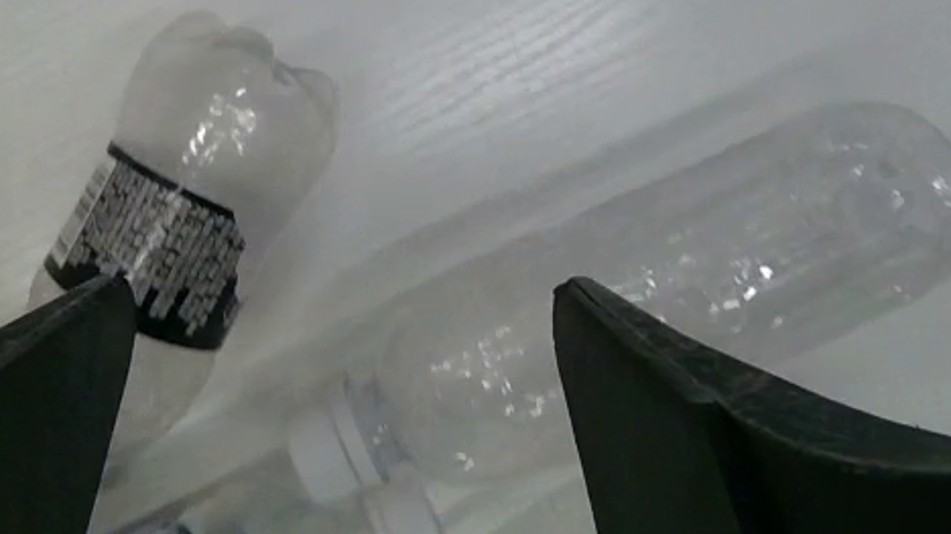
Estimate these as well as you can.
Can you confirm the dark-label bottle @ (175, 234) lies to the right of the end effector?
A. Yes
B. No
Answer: B.
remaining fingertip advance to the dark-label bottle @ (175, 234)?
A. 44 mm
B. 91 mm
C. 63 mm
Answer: A.
